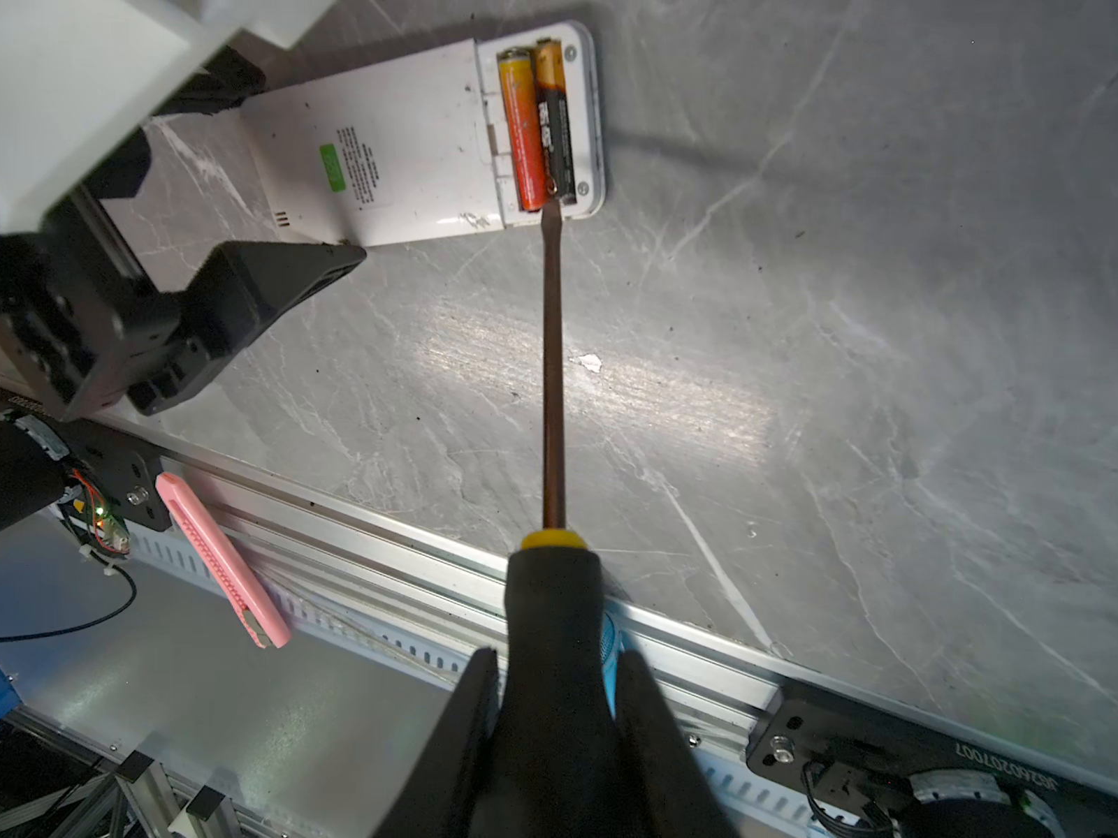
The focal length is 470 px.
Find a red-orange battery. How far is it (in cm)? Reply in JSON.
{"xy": [529, 129], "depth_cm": 15.7}
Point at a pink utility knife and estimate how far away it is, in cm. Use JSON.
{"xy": [220, 559], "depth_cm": 32.0}
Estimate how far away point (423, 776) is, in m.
0.06
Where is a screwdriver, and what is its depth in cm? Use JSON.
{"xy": [552, 363], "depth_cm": 11.9}
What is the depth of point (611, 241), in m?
0.18
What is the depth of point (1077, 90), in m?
0.13
